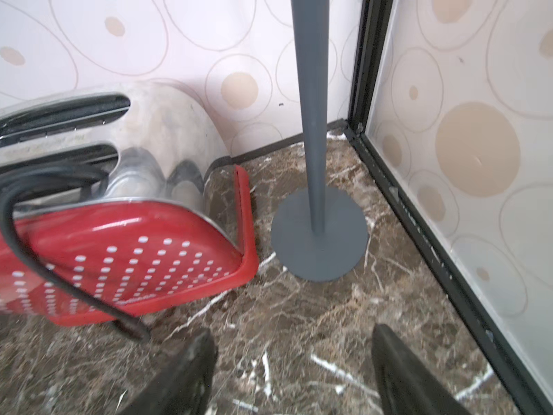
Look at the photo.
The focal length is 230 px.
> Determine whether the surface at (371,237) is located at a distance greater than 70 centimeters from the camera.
No.
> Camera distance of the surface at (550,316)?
22.3 centimeters.
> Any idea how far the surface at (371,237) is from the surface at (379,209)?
4.5 centimeters.
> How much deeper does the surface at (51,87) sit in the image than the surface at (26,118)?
7.7 centimeters.
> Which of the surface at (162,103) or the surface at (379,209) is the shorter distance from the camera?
The surface at (162,103).
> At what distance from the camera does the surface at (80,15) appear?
25.9 centimeters.
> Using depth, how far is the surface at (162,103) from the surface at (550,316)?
44.1 centimeters.
